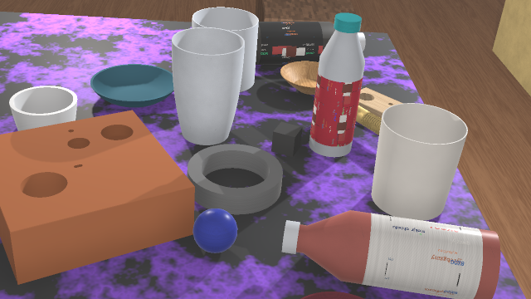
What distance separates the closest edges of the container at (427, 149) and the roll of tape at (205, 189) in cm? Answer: 10
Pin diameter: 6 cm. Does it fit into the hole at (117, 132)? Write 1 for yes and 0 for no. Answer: 0
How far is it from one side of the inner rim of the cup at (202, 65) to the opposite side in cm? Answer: 8
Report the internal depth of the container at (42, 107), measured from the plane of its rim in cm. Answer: 3
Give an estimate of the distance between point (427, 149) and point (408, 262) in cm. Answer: 13
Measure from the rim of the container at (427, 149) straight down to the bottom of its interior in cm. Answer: 10
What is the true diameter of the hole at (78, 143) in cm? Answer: 2
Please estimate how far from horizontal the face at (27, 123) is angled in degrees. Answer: 81
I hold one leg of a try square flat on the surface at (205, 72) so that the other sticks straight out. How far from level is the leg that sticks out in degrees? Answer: 2
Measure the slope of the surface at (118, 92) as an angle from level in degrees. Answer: 2
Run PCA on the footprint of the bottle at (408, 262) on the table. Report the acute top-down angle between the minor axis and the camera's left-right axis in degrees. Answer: 84
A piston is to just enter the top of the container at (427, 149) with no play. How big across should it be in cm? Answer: 9
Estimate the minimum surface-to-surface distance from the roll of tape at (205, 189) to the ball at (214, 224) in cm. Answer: 4
